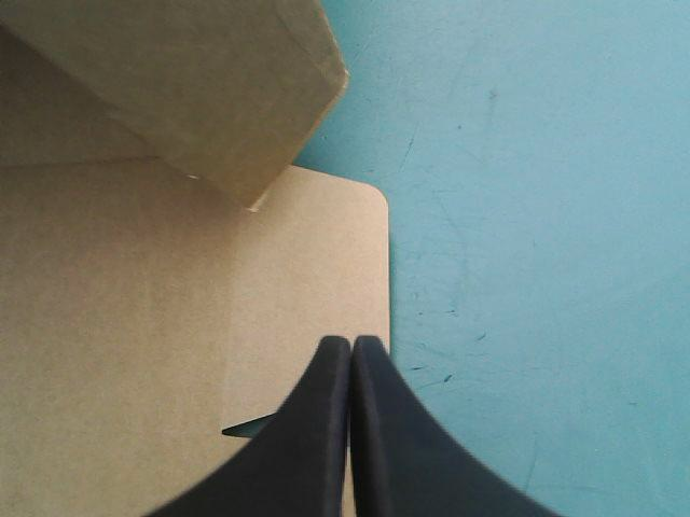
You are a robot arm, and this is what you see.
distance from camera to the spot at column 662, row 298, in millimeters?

323 mm

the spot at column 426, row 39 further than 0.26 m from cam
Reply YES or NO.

YES

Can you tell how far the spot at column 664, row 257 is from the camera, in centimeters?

33.3 cm

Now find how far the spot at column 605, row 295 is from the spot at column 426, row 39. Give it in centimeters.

23.5 cm

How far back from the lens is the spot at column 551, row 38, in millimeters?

410 mm

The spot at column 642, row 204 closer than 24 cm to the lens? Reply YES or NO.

NO

